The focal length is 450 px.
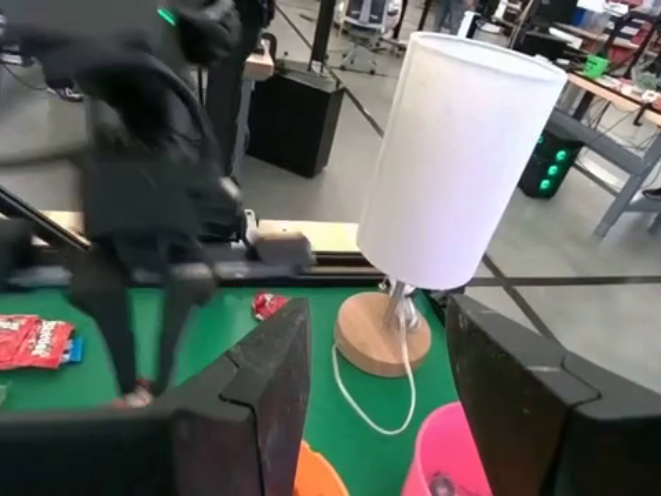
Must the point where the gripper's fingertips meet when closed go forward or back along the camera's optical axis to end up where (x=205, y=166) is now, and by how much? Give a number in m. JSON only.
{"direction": "forward", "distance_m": 0.099}

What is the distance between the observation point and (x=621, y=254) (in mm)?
2927

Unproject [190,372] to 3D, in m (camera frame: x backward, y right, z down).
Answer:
(-0.554, -0.173, 0.154)

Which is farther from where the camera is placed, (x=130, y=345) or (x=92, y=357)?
(x=92, y=357)

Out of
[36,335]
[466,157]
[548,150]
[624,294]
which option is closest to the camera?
[466,157]

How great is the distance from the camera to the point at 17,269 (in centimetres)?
21.9

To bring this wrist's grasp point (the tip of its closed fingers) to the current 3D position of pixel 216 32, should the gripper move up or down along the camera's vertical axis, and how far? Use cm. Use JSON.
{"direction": "up", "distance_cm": 14.5}

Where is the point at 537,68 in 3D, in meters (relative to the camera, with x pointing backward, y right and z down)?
(-0.430, 0.201, -0.174)

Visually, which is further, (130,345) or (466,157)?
(466,157)

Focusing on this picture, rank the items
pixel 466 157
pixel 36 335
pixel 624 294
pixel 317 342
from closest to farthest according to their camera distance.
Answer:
pixel 466 157
pixel 36 335
pixel 317 342
pixel 624 294

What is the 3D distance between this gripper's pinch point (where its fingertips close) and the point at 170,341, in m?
0.165

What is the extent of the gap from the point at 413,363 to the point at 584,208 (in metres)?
3.352

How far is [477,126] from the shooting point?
412 millimetres

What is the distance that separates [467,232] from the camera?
479 millimetres

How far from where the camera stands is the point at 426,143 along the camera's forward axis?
0.440 metres

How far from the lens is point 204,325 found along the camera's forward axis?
61.6 centimetres

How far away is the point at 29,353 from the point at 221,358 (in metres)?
0.553

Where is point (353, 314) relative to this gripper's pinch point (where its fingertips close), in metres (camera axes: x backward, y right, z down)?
(-0.538, 0.022, 0.079)

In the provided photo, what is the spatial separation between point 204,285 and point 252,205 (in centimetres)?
222.2

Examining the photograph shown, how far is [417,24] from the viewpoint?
475.1cm

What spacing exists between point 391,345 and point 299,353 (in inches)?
21.48

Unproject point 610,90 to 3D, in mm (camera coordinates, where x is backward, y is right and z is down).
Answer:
(-3023, 1919, -1079)

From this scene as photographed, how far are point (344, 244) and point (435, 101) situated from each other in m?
0.435

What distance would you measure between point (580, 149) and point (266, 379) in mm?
3738

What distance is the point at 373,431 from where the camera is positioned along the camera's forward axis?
0.540 m

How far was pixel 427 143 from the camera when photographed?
43.9 centimetres

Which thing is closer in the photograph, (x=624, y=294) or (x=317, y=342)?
(x=317, y=342)
